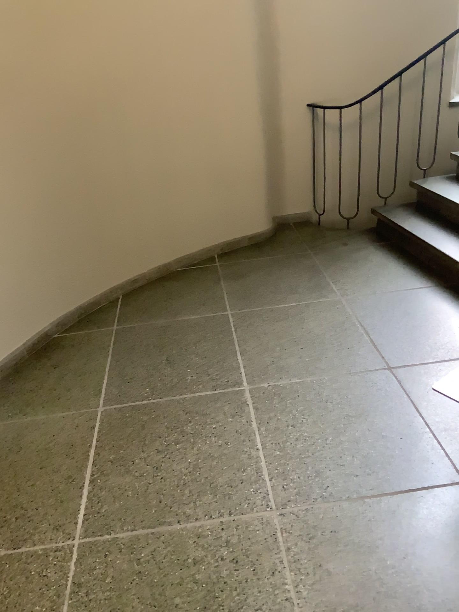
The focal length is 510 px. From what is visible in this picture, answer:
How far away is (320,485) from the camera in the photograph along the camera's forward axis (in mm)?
1813

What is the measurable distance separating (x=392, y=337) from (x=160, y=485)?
141cm

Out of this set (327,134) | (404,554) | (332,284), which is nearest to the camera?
(404,554)

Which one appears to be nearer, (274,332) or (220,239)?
(274,332)

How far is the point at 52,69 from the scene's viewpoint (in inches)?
104

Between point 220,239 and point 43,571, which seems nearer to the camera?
point 43,571

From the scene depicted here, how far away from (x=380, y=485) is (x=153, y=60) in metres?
2.63

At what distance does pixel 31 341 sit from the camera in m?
2.78

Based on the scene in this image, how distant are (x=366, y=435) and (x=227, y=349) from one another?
0.89 m

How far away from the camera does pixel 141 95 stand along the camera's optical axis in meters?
3.07

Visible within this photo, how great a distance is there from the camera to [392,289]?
308 centimetres

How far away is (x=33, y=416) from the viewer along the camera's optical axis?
2.31 meters

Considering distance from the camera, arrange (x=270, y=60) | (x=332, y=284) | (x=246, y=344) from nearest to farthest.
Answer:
(x=246, y=344) → (x=332, y=284) → (x=270, y=60)

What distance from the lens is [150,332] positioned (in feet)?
9.43

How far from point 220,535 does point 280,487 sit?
0.28 meters

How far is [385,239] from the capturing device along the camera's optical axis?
149 inches

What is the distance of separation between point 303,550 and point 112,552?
0.62 meters

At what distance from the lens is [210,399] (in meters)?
2.31

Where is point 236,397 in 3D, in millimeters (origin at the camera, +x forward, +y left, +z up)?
(2307, -37, -443)

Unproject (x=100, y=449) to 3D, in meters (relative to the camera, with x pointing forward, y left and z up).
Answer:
(2.07, 0.52, -0.61)

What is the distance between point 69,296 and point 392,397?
6.24 ft

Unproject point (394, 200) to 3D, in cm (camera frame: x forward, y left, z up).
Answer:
(420, -138, 82)

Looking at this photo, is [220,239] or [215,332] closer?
[215,332]
